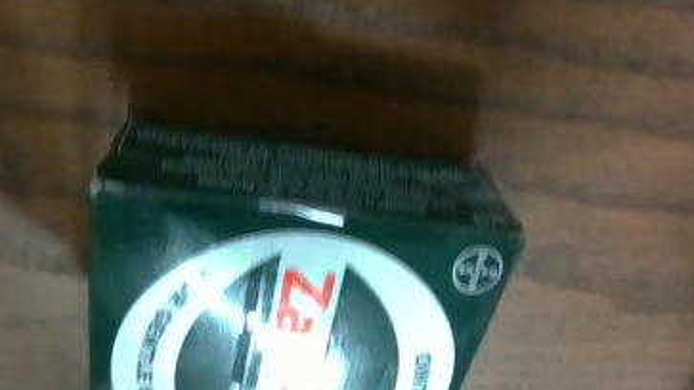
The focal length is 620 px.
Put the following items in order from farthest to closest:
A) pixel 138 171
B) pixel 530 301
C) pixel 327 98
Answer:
pixel 530 301
pixel 327 98
pixel 138 171

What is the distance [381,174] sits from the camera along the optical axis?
0.103 metres

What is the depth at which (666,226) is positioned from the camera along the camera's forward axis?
12.9 cm

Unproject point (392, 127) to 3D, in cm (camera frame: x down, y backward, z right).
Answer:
(-1.2, -11.2, 0.8)

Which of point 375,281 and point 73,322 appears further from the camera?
point 73,322

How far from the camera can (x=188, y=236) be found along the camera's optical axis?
85mm

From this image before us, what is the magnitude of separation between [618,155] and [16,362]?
0.126m

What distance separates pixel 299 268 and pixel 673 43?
7.5 cm

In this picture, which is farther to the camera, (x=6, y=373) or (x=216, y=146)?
(x=6, y=373)

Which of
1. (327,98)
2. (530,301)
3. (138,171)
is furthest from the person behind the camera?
(530,301)

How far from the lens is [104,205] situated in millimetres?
81

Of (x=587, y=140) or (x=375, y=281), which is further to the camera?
(x=587, y=140)

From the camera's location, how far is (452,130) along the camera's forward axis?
0.375ft

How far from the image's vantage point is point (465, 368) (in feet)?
0.334

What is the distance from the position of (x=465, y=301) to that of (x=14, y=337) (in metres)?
0.091

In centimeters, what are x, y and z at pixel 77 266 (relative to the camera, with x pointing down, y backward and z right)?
(1.4, -11.5, -5.2)

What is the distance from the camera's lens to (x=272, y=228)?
8.7 centimetres

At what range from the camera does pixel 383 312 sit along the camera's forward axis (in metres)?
0.094

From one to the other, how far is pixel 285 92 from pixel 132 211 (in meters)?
0.037

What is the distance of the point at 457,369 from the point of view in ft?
0.333

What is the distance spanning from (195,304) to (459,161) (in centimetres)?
5.5

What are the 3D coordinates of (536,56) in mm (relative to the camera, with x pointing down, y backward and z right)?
(-23, -111, 31)

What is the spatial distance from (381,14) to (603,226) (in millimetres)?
61
